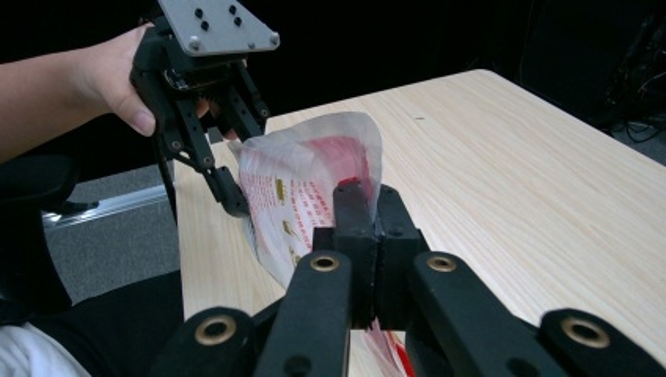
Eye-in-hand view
How much more distant than point (450, 187) is point (528, 52)? Answer: 944 mm
Need depth of point (79, 197) from the camera. Answer: 1320 mm
does the camera sit more than 200 mm from point (171, 289) Answer: yes
how much further back is point (456, 204) compared to point (550, 358) Answer: 354 mm
